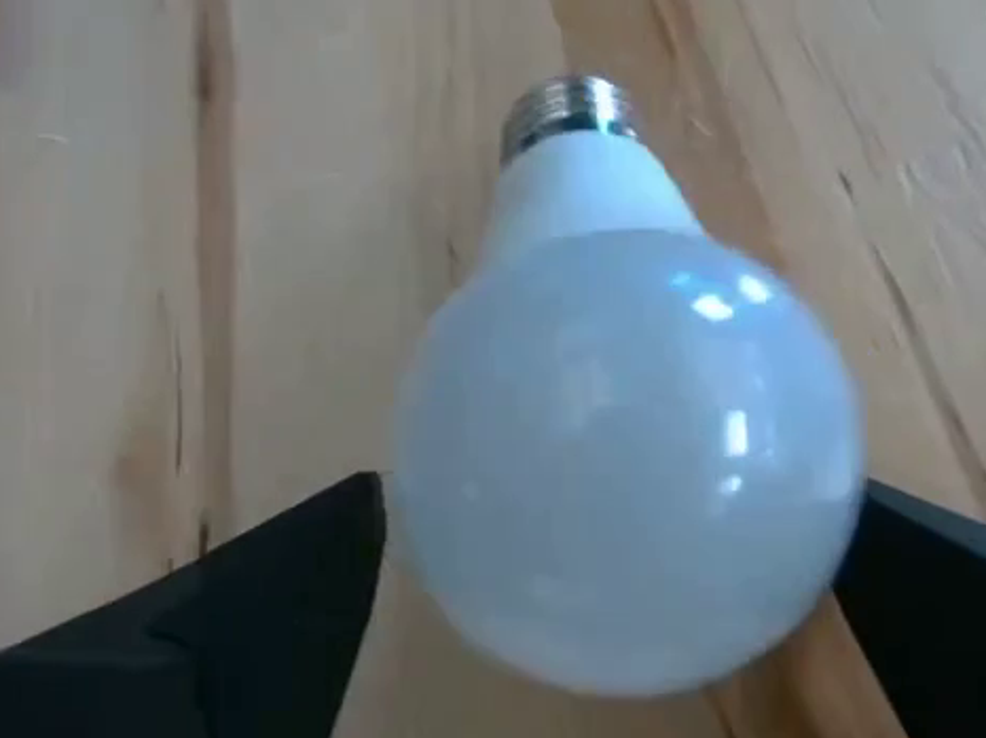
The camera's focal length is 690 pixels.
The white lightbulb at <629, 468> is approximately 5.4 cm in width.
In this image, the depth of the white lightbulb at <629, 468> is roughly 7.0 cm.
